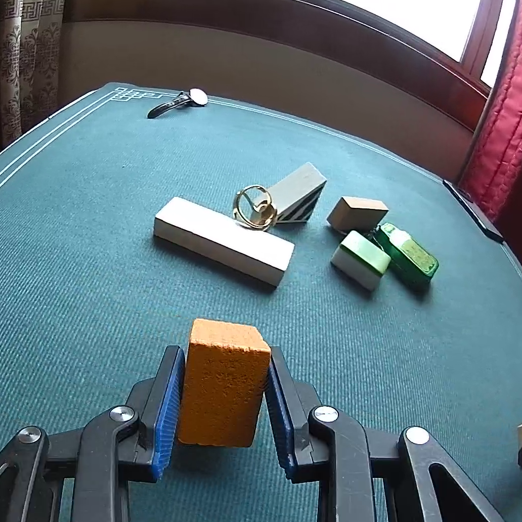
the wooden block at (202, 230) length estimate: 9.0 centimeters.
